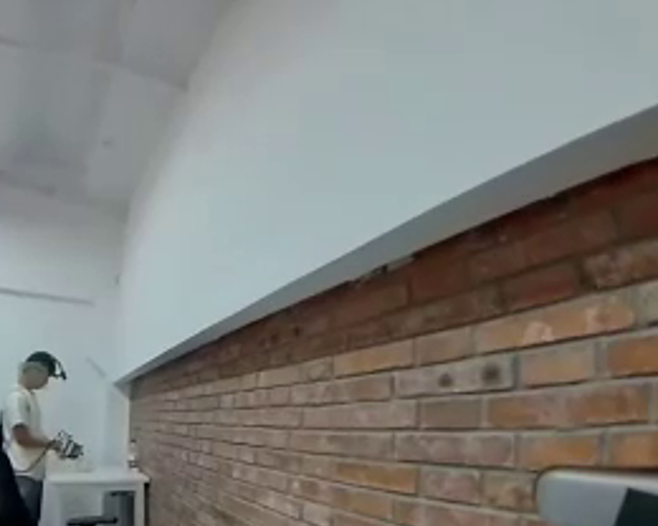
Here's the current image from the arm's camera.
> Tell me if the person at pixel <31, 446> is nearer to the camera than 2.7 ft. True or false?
false
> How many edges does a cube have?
A cube has 12 edges.
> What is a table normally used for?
Holding things at working height
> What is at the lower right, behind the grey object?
A brick wall
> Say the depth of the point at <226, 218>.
The point at <226, 218> sits about 4.0 ft away.
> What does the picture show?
A tilted view of a room with a brick and white wall, and someone in a cap standing by a white table at the lower left.
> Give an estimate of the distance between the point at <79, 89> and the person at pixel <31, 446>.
Roughly 7.7 ft.
